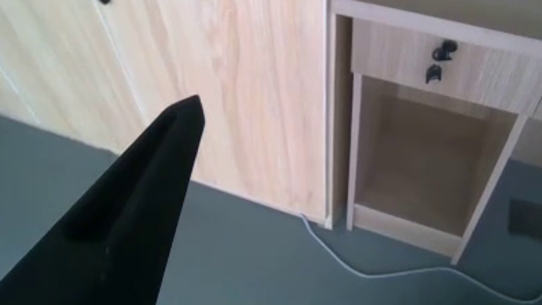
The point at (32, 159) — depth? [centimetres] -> 123.3
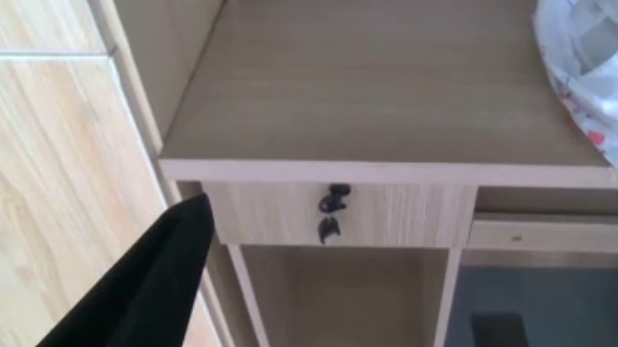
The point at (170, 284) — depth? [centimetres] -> 10.8
